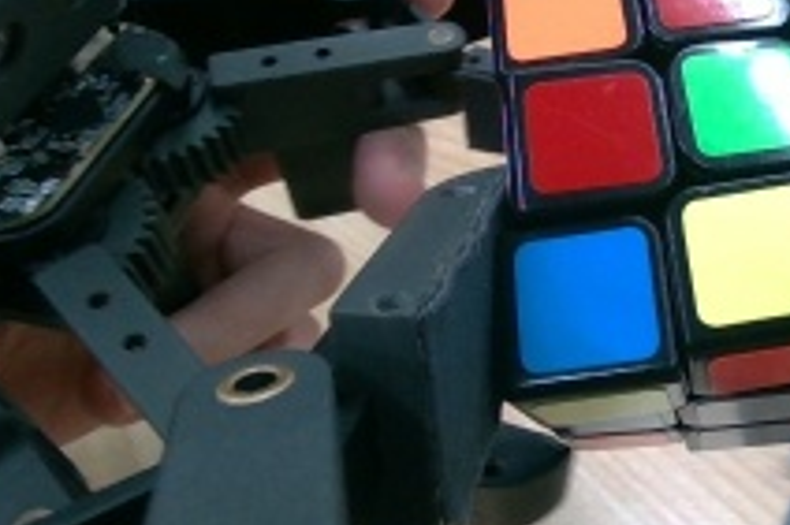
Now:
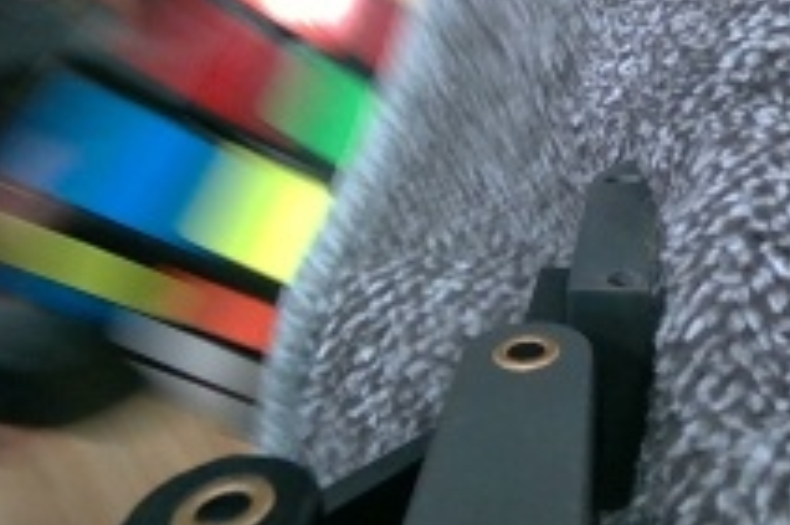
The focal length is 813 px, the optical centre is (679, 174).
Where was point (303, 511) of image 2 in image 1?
on the gripper
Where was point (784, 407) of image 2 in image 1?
out of view
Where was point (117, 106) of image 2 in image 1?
moved
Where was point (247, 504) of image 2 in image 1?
on the gripper
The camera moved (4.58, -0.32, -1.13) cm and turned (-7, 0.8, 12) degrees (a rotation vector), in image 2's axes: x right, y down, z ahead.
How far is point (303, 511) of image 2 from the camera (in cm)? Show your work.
Same point in image 1: it moves with the camera, so can't triangulate
Depth ~ 5.7 cm
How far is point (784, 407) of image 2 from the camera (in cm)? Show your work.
Same point in image 1: out of view, so can't triangulate
Depth ~ 7.0 cm
